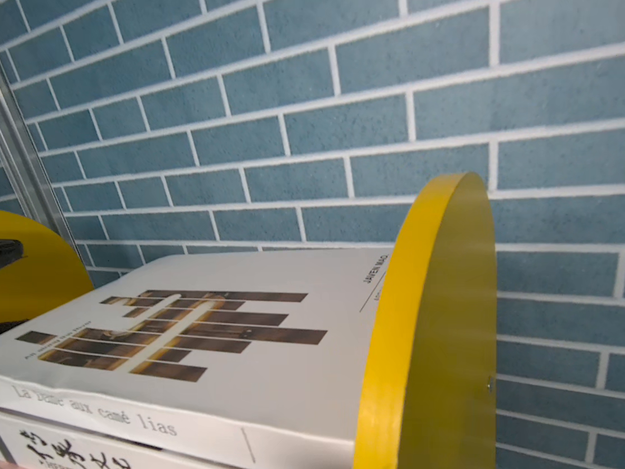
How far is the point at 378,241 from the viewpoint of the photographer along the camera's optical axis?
37.0cm

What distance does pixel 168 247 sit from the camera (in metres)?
0.531

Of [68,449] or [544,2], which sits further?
[544,2]

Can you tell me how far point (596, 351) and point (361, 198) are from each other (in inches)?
9.40

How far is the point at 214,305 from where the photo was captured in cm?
25.2

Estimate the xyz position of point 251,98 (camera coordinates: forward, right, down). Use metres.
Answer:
(0.392, -0.056, -0.119)

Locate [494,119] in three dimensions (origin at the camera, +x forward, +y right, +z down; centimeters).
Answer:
(28.6, 14.0, -8.0)

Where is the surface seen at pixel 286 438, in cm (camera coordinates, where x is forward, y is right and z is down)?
(12.8, -0.9, 6.8)

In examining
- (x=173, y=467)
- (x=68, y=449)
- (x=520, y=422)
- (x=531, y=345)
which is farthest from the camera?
(x=520, y=422)

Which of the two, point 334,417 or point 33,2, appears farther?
point 33,2

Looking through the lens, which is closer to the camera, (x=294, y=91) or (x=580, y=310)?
(x=580, y=310)

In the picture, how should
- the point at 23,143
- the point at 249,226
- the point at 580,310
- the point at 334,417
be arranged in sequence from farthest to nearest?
the point at 23,143, the point at 249,226, the point at 580,310, the point at 334,417

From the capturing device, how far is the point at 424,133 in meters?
0.316

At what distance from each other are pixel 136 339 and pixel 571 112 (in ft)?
1.043

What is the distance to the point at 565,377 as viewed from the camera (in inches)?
11.94

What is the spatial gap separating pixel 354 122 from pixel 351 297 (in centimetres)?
17.5

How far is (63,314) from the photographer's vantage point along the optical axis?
0.286m

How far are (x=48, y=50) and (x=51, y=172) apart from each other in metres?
0.163

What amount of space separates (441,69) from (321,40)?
0.105 meters

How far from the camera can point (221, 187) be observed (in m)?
0.448

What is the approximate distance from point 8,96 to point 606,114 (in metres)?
0.705

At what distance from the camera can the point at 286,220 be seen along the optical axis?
41.6 cm

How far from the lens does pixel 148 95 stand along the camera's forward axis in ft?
1.513
